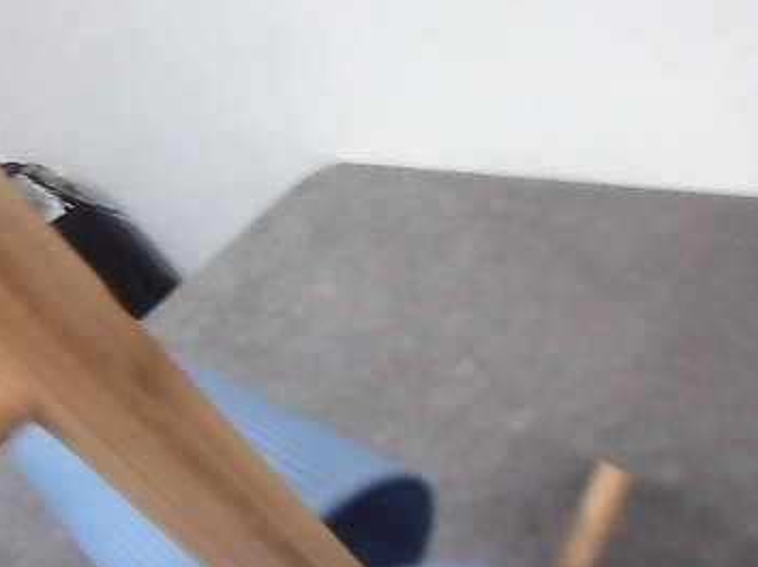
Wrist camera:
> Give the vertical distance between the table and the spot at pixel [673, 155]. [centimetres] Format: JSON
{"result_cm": 3.3}
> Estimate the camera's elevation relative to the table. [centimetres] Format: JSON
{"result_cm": 37.1}
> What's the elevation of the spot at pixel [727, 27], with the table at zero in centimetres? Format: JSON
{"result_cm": 12.1}
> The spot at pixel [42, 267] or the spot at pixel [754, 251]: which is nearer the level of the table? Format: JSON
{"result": "spot at pixel [754, 251]"}
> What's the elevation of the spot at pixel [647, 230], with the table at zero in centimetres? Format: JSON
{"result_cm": 0.0}
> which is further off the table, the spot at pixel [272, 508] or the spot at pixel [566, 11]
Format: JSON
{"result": "spot at pixel [272, 508]"}
